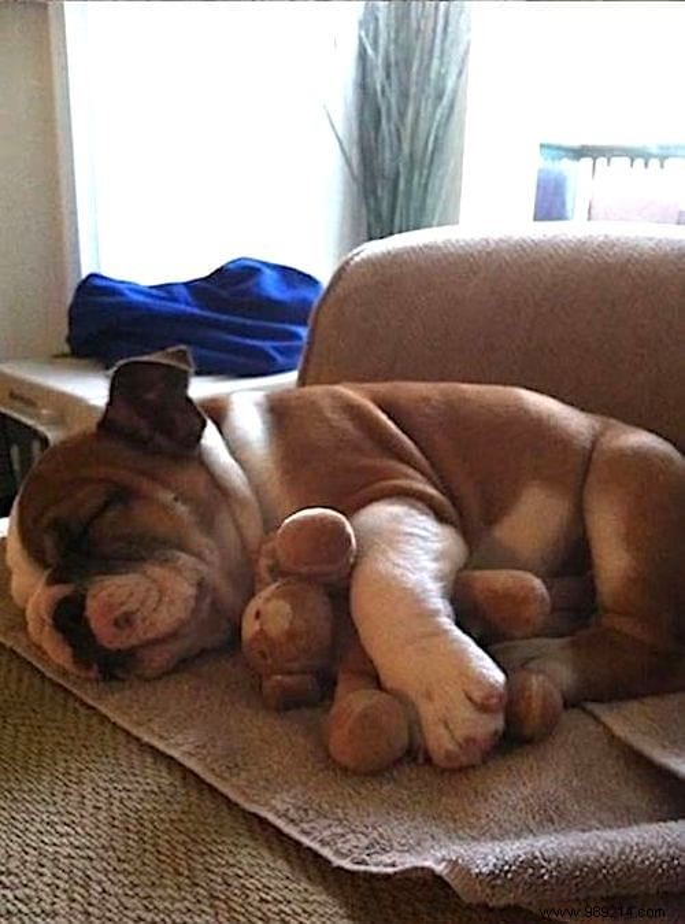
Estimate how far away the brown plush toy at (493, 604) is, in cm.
90.0
